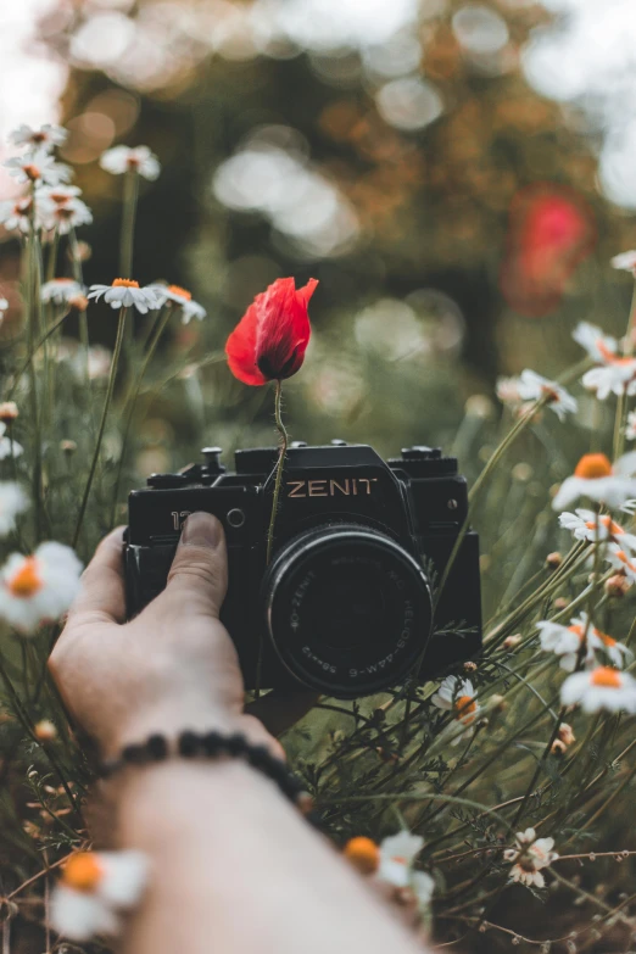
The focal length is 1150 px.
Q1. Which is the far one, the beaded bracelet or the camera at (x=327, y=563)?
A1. The camera.

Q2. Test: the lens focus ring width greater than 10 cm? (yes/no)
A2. No.

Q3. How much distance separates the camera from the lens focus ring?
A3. 45.0 cm.

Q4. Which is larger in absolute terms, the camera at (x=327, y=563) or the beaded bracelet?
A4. The camera.

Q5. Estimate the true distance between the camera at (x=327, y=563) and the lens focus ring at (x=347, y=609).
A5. 2.4 cm.

